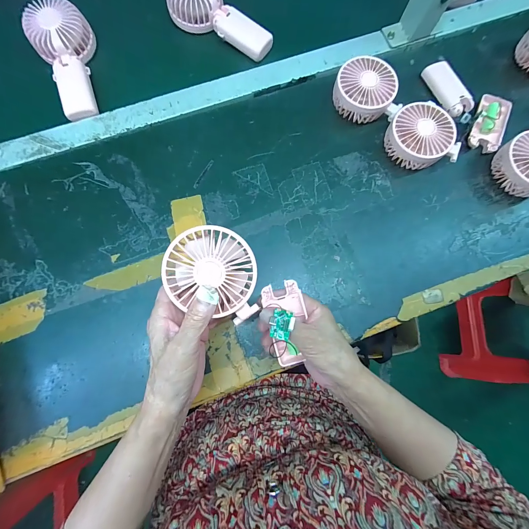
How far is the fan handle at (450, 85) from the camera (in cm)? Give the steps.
Endpoints: (430, 64), (466, 113)
Actual size: about 9.5 cm
Size in the image = sqrt((466 - 430)^2 + (113 - 64)^2) = 61 px
Focal length: about 270 px
Depth = focal length * actual size / size in the image = 270 * 9.5 / 61 = 42.0 cm
